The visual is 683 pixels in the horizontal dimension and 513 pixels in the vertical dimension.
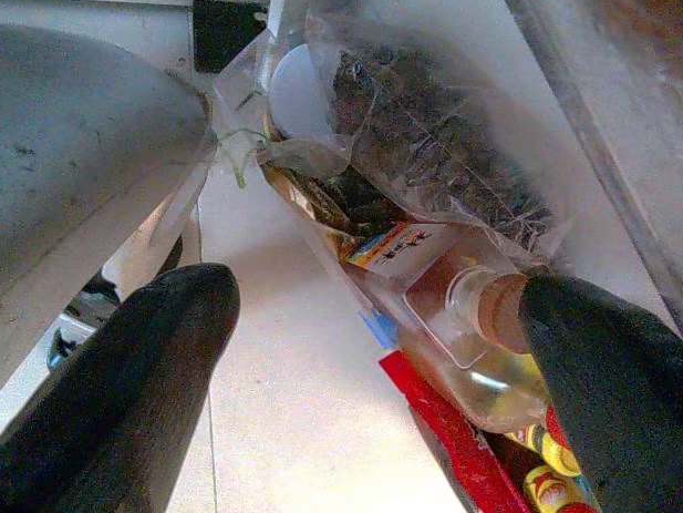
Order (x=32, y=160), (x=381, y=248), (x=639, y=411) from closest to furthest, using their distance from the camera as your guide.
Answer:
(x=639, y=411)
(x=32, y=160)
(x=381, y=248)

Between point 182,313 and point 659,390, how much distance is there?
0.237 feet

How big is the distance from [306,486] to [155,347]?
0.571 m

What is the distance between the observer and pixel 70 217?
121 mm

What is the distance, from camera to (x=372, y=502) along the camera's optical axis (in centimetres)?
58.1

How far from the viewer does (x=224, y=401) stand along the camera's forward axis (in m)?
0.545

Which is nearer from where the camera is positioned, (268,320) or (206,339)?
(206,339)

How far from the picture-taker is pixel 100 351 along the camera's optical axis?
0.065 meters

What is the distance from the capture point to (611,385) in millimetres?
70

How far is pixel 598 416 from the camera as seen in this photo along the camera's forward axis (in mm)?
74

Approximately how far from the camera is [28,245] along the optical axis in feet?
0.348

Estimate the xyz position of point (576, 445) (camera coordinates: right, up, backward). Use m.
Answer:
(0.042, -0.034, -0.081)

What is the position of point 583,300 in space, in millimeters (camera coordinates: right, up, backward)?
(44, -8, -81)

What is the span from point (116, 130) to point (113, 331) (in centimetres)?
9.9

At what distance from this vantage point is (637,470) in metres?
0.066

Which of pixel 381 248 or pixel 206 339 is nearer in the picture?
pixel 206 339

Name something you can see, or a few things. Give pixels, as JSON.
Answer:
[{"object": "clear bottle", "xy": [467, 335]}]
